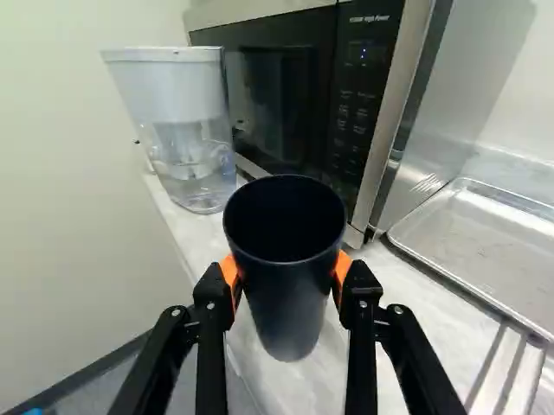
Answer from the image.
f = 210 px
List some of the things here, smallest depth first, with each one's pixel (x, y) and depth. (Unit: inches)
- black microwave: [331, 92]; 8.9 in
- metal baking tray: [497, 244]; 13.5 in

